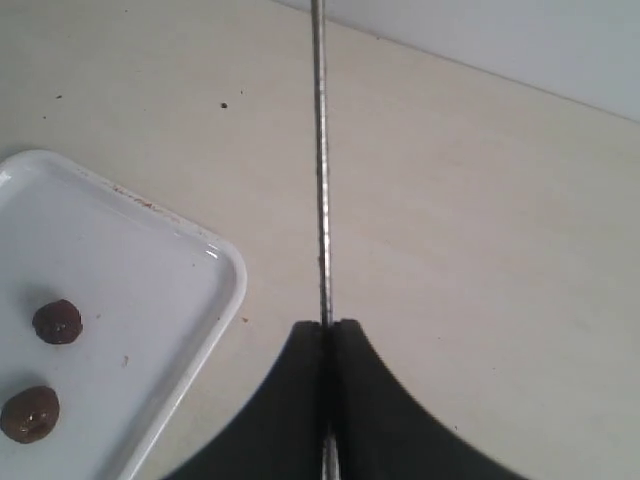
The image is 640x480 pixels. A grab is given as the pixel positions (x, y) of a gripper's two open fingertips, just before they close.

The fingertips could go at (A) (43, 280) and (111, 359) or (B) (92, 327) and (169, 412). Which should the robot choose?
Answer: A

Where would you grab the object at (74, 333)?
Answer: [[39, 363], [90, 290]]

